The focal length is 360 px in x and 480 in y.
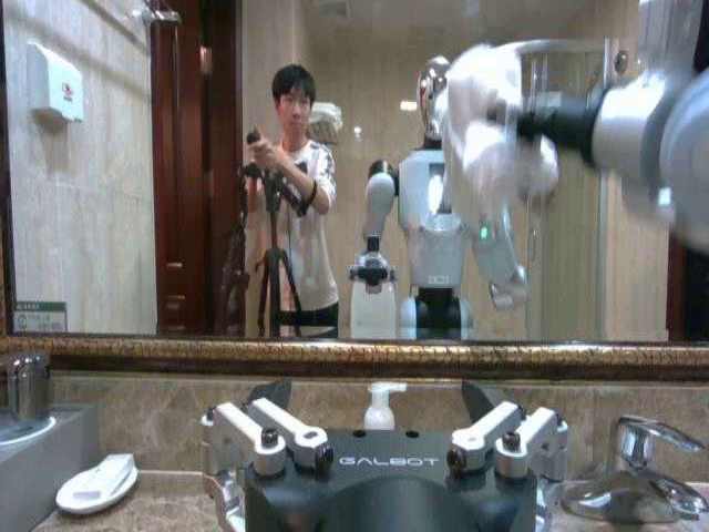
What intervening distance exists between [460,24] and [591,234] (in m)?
1.410

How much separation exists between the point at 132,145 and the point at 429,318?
0.999m

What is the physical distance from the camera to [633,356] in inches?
21.96

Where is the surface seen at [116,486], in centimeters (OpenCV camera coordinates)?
(-36.0, 24.1, 53.0)

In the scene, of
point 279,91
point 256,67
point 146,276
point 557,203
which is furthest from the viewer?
point 557,203

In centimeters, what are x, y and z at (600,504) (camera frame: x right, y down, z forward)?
(34.0, 24.6, 49.7)

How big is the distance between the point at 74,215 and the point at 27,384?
0.448 metres

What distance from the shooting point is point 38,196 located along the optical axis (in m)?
0.777

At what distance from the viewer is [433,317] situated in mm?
1171

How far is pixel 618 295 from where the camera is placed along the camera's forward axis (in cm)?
200.2

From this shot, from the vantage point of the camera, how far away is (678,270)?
164.0cm

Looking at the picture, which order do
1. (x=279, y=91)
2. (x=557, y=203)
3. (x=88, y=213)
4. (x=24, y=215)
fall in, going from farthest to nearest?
(x=557, y=203)
(x=279, y=91)
(x=88, y=213)
(x=24, y=215)

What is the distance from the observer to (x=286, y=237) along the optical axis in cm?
152.1

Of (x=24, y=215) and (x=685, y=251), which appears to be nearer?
(x=24, y=215)

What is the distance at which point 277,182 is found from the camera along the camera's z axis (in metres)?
1.418

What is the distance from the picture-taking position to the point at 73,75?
83.1 centimetres

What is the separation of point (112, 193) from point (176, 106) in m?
1.005

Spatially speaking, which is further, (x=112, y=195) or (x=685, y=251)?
(x=685, y=251)

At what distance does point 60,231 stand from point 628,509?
3.799 feet

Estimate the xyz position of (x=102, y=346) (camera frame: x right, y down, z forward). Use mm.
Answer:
(-424, 94, 589)

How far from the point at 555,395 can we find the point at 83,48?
1215 millimetres

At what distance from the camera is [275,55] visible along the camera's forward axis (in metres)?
1.930

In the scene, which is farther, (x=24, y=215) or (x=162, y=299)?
(x=162, y=299)
